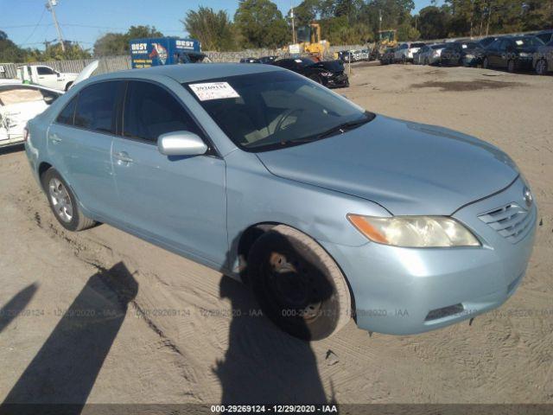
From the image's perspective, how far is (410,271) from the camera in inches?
81.1

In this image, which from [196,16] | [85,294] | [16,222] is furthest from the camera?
[196,16]

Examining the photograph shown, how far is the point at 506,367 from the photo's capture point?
234 centimetres

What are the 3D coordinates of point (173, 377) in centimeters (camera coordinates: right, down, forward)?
(-59, 97, 242)

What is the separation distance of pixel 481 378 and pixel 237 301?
1616mm

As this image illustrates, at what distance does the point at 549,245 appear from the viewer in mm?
3490

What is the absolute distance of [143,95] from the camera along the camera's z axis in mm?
3314

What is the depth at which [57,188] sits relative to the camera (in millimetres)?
4395

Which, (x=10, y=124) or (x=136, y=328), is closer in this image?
(x=136, y=328)

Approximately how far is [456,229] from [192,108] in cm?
185

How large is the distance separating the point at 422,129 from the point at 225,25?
2084 inches

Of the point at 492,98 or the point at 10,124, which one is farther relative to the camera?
the point at 492,98

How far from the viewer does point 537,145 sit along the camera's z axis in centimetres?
623

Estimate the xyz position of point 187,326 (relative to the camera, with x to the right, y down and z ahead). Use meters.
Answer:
(-0.60, 0.80, 2.85)

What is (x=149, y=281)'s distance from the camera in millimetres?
3434

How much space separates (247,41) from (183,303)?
64.6 m

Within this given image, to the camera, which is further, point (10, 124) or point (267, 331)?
point (10, 124)

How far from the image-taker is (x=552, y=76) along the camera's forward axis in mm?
16312

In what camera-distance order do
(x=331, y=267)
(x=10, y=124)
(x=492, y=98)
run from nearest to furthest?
(x=331, y=267) → (x=10, y=124) → (x=492, y=98)

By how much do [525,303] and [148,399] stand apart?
2.44 m

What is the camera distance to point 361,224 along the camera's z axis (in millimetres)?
2143

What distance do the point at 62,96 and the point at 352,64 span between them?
42499 mm

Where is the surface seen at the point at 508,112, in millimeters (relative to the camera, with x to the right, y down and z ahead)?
(4884, -1992, 8930)
